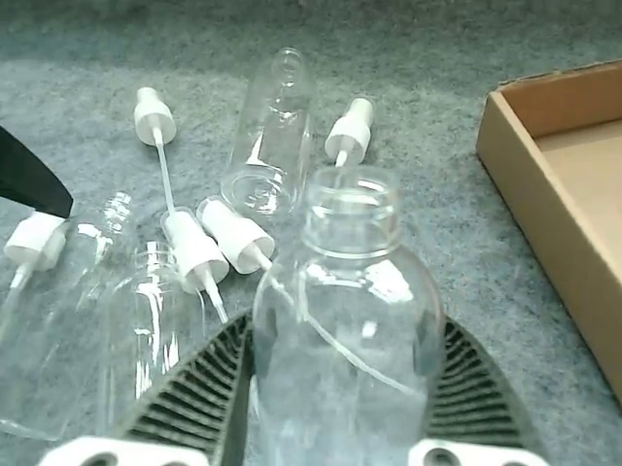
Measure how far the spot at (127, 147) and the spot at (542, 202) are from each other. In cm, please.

23.6 cm

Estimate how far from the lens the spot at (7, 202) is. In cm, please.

25.5 cm

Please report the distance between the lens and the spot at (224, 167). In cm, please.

25.9 cm

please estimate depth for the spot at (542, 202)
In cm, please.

19.7 cm

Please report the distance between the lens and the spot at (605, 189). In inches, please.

9.1 in

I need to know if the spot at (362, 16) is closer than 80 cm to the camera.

yep

